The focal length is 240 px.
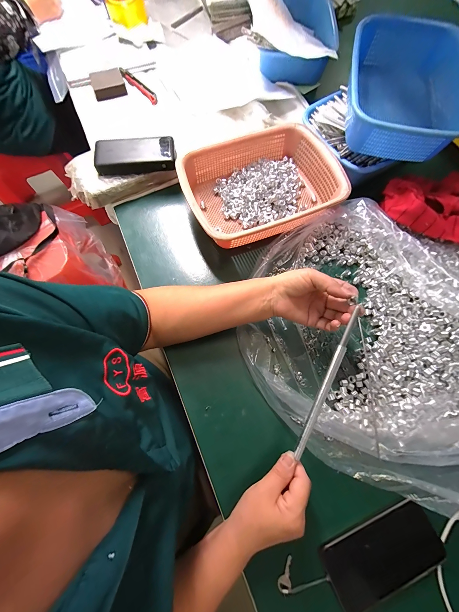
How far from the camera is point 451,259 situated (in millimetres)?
428

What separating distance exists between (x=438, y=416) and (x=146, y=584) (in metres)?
0.416

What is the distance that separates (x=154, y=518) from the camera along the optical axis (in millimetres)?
211

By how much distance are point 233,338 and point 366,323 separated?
0.247 meters

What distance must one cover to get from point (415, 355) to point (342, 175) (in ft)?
1.132

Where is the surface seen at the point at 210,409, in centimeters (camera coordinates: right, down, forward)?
(-3.0, 16.7, 38.5)

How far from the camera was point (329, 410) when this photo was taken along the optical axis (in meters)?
0.379

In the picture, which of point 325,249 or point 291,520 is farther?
point 325,249

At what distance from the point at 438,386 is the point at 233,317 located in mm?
341

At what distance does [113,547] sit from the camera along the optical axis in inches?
6.68

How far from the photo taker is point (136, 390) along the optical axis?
0.257 meters

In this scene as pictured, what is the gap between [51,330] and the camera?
190mm

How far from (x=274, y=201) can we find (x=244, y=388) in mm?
370

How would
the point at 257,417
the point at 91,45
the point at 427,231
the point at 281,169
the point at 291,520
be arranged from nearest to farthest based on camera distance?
the point at 291,520
the point at 257,417
the point at 427,231
the point at 281,169
the point at 91,45

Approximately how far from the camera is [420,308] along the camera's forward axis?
41.6 centimetres

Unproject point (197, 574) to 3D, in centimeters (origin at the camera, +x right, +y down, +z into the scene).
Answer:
(-3.8, 31.7, 28.2)

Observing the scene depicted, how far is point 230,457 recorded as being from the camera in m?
0.358

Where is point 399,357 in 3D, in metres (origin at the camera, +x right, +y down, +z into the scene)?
(0.284, 0.086, 0.399)

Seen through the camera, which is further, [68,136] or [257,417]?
[68,136]

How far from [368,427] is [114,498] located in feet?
1.150

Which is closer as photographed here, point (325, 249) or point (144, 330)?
point (144, 330)

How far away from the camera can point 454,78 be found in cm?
42.9

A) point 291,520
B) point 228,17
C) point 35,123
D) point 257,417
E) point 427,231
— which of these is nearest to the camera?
point 291,520
